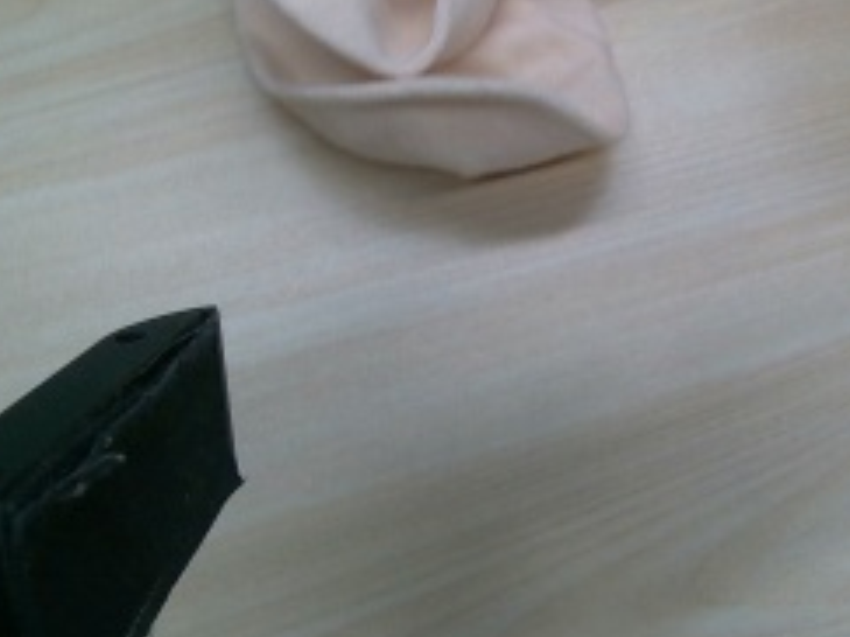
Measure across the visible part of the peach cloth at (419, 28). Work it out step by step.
Physical span ≈ 8.4 cm
Edges: (239, 28), (603, 28)
Apparent span = 603 - 239 = 364 px
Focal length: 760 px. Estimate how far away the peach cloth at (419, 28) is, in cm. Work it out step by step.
Distance = focal length × physical span / apparent span = 760 × 8.4 / 364 = 17.5 cm
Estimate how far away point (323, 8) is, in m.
0.139
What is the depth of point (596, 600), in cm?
14.4
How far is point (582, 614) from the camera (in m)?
0.143
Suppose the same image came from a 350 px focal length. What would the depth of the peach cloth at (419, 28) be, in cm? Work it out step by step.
Distance = focal length × physical span / apparent span = 350 × 8.4 / 364 = 8.1 cm
